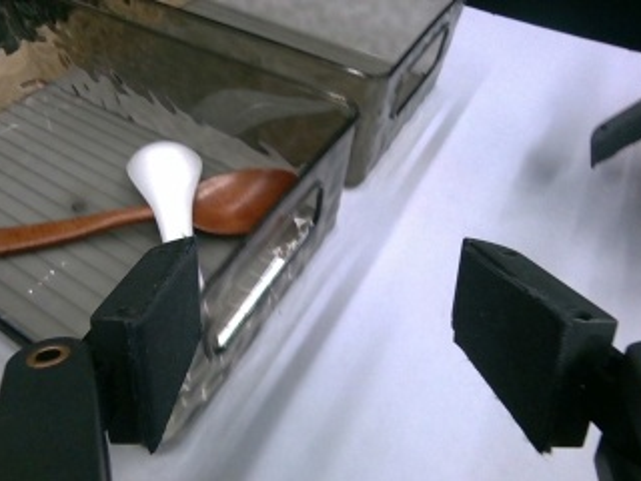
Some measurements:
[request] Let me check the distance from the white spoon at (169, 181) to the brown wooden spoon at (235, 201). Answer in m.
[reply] Approximately 0.038 m.
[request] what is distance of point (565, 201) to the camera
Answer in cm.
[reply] Its depth is about 28.2 cm.
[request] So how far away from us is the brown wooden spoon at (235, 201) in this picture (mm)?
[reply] 228 mm, roughly.
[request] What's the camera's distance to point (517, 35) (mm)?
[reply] 407 mm from the camera.
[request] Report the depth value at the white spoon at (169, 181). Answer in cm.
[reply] Depth: 22.8 cm.
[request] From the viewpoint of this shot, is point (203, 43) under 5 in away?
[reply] No.
